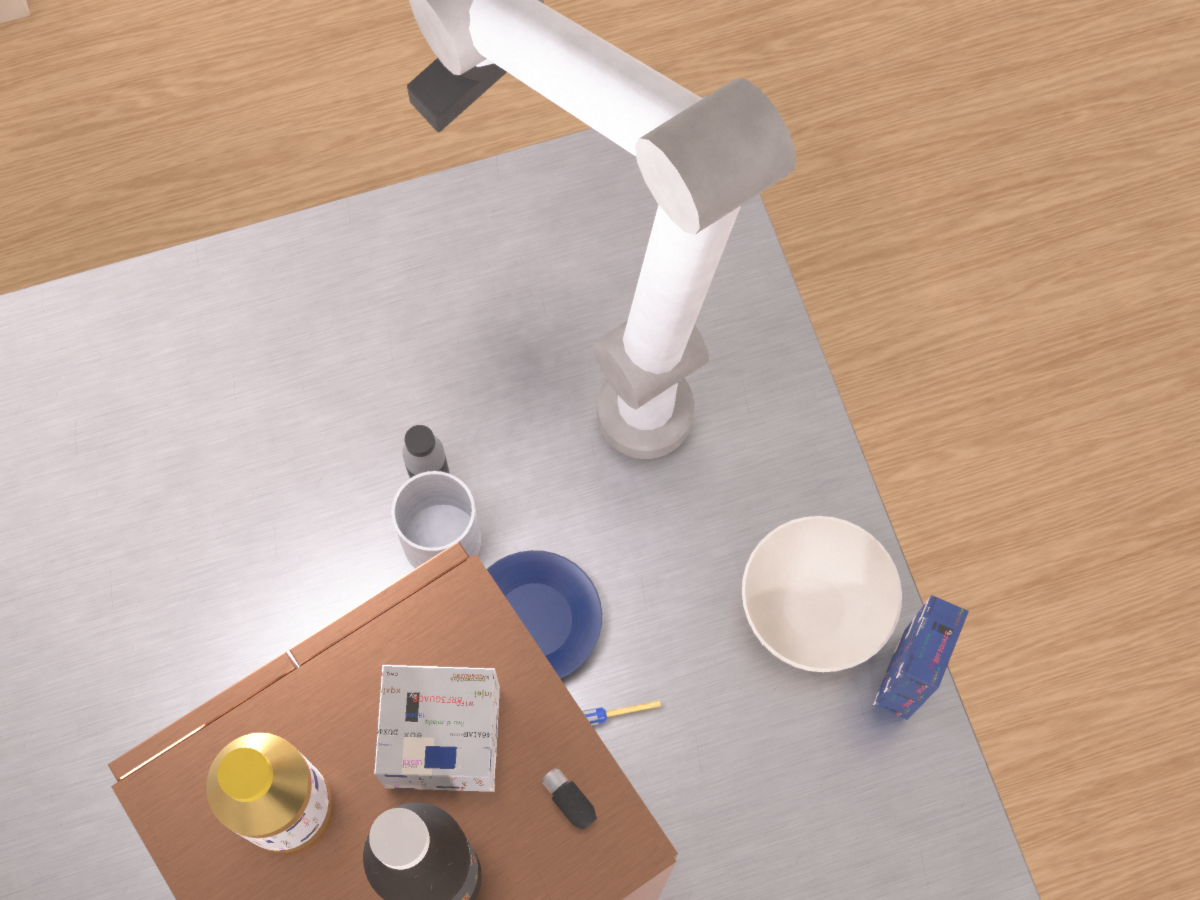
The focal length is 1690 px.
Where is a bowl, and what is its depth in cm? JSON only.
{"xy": [821, 594], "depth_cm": 178.3}
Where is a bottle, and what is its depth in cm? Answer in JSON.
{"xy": [268, 793], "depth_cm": 99.7}
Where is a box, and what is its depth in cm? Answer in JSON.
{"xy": [921, 657], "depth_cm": 159.6}
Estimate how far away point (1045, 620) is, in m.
2.71
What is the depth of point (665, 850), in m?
1.11
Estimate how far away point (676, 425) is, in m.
1.81
